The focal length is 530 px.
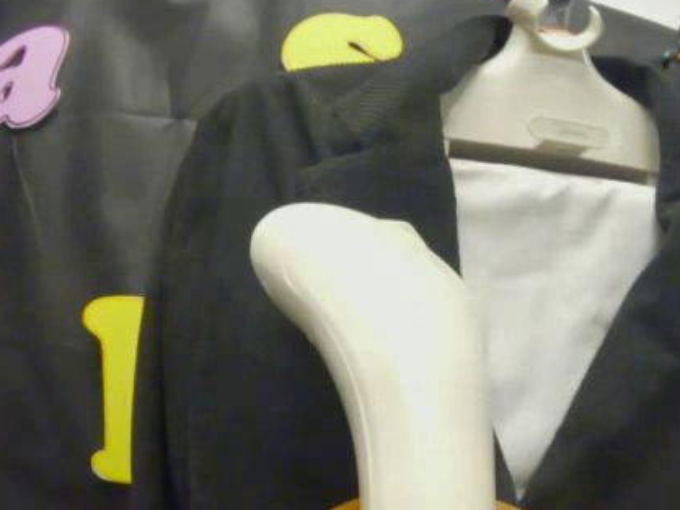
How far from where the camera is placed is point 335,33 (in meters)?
0.767

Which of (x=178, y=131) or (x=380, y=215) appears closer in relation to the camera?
(x=380, y=215)

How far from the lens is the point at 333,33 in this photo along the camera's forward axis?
76.7 centimetres

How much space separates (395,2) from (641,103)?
653 millimetres

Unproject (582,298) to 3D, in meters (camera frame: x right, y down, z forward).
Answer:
(0.107, 0.021, 0.215)

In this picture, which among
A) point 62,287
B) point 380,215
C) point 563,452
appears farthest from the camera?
point 62,287

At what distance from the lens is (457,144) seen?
25.2cm

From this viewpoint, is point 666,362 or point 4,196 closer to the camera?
point 666,362

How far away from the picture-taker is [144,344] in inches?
10.61

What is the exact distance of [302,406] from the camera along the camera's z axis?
21.3 cm

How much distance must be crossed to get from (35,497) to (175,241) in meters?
0.696

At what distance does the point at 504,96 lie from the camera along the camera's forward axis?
0.258 metres

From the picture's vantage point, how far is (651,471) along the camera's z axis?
0.183 m

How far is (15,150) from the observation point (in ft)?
2.326

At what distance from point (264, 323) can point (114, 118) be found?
65.3cm

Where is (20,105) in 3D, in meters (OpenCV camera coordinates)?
(-0.548, -0.293, 0.719)

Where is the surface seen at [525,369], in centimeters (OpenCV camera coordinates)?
(7.7, 5.4, 20.5)

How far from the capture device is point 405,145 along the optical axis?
236mm

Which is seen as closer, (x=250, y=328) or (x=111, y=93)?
(x=250, y=328)

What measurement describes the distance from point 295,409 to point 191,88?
676 millimetres

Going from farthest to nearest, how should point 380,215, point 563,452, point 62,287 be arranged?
point 62,287 > point 380,215 > point 563,452

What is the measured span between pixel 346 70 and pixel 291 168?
0.080m

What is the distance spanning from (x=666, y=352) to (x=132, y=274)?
2.174ft
